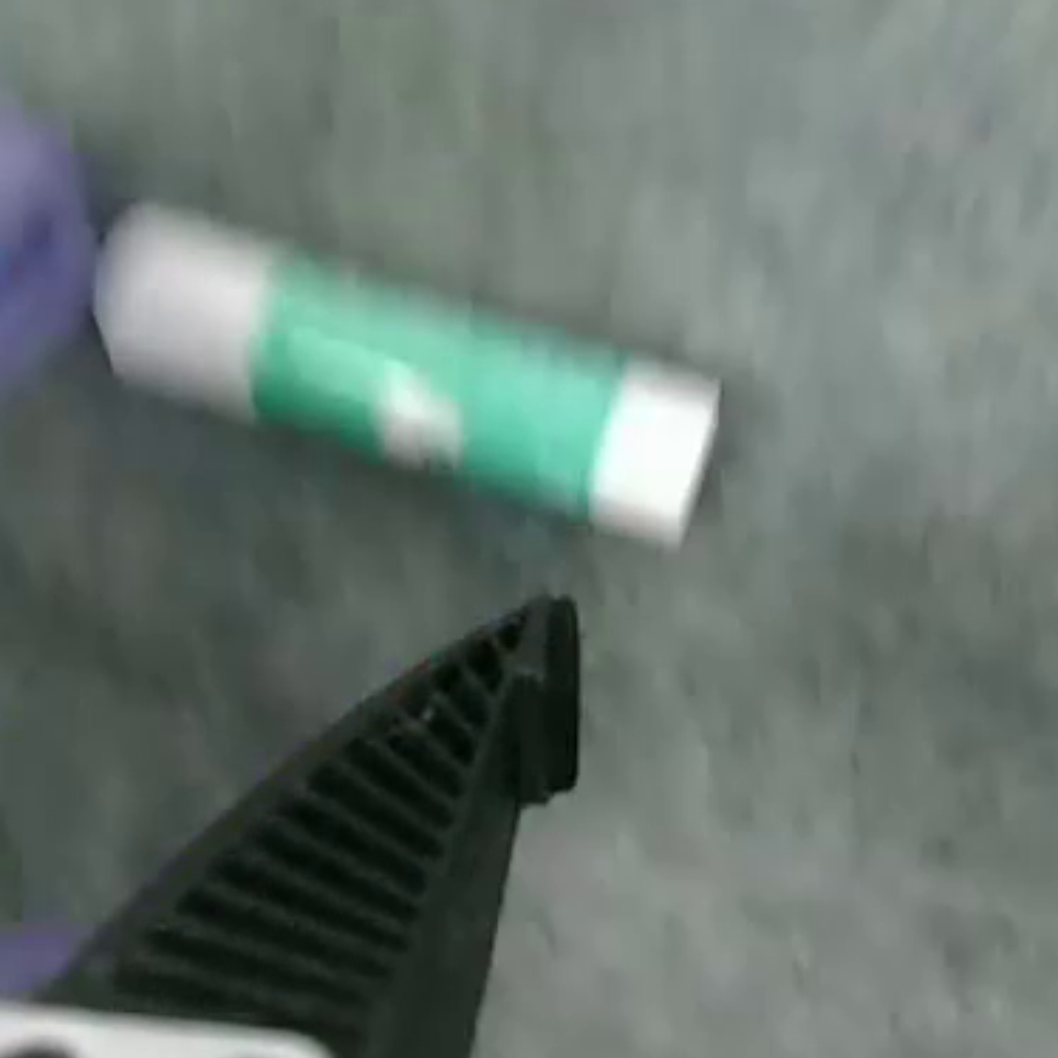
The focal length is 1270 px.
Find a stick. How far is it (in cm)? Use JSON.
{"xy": [408, 374], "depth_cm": 16.5}
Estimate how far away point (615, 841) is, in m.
0.174
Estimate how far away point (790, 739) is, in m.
0.176
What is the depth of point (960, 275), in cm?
18.5
